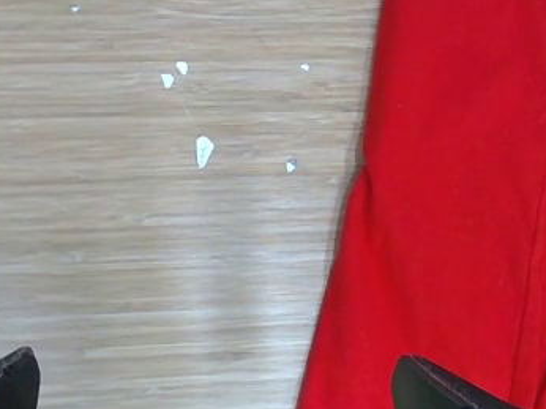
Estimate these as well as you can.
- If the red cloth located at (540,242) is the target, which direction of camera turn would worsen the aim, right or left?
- Left
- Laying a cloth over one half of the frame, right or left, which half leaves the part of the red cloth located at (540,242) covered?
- Right
